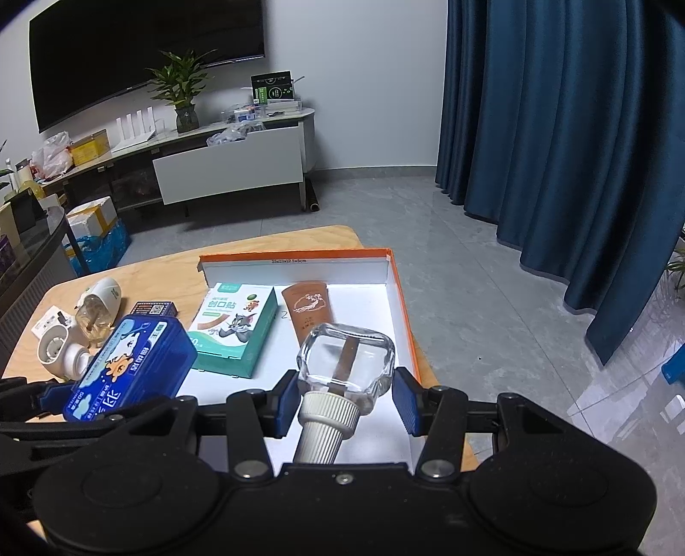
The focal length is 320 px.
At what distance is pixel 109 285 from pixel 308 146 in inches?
42.94

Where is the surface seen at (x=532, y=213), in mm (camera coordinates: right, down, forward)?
(698, -323, 1001)

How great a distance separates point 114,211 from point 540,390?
1.712m

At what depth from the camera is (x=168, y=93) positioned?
3.336ft

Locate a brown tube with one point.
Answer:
[308,308]

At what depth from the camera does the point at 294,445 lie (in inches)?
8.86

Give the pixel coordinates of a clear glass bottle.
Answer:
(347, 359)

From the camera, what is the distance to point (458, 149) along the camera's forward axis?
1.289 meters

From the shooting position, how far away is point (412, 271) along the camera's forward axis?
3.421ft

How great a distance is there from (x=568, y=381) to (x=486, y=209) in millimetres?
862

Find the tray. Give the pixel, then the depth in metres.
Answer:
[400, 308], 0.282 metres

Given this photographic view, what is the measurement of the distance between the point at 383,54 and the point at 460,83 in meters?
0.404

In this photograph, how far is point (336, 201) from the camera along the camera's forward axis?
4.780ft

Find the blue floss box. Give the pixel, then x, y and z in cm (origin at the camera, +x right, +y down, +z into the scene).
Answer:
(129, 364), at (-11.7, 3.4, 14.3)

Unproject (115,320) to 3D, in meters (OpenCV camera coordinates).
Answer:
(-0.295, 0.026, 0.337)

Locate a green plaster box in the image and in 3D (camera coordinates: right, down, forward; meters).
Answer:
(233, 325), at (-0.101, 0.022, 0.282)

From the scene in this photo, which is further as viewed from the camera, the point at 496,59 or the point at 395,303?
the point at 496,59

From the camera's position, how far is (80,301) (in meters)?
0.312

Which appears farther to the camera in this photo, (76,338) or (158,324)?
(76,338)

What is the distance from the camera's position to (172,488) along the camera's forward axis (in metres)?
0.045

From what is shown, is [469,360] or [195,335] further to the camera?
[469,360]

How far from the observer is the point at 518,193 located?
3.319 feet
